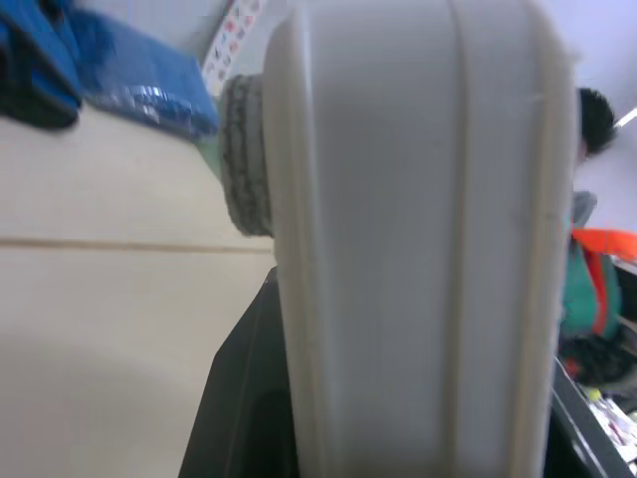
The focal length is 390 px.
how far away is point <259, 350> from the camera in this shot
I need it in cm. The camera is 6.2 cm from point <259, 350>.
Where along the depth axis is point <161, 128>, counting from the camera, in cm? Approximately 48.9 cm.
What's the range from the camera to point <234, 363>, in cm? Somewhere near 6.2 cm.
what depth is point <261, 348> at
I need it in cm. It's 6.3 cm away.
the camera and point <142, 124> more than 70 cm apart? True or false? false
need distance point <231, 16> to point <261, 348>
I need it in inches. Roughly 30.1 in.
